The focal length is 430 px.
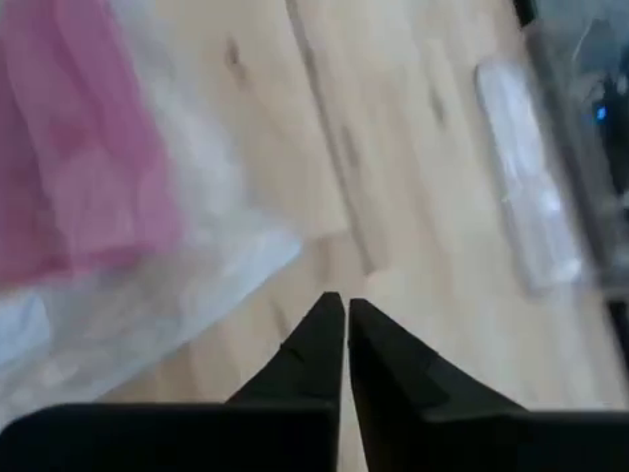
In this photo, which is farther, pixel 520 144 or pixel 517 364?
pixel 520 144

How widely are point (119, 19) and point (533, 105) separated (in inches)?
17.53

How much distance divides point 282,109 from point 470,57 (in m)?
0.253

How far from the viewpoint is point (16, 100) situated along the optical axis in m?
0.171

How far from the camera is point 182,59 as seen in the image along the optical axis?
0.728 ft

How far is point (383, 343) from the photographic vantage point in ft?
0.257

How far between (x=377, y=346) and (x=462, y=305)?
0.895 feet

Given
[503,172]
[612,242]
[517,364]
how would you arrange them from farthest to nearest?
[612,242] > [503,172] > [517,364]

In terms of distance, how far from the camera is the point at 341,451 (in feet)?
0.772

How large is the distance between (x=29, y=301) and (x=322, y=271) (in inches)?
5.71

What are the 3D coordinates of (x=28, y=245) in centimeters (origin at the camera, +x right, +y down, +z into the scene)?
(-11.1, 0.4, 16.4)

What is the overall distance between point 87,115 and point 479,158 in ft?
1.049

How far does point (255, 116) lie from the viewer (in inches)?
9.59

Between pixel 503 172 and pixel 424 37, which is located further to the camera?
pixel 503 172

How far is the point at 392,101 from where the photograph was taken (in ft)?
1.071

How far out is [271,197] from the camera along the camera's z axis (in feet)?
0.787

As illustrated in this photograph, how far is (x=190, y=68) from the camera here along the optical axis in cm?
22.4

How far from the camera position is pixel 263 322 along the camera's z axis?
0.222 meters

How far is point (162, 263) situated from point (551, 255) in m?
0.390

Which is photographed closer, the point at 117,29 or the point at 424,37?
the point at 117,29

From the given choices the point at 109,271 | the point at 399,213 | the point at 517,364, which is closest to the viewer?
the point at 109,271

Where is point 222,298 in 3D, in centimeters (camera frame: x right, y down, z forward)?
(-4.5, 3.1, 21.0)

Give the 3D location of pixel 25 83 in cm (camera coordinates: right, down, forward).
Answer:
(-11.9, -6.3, 17.4)
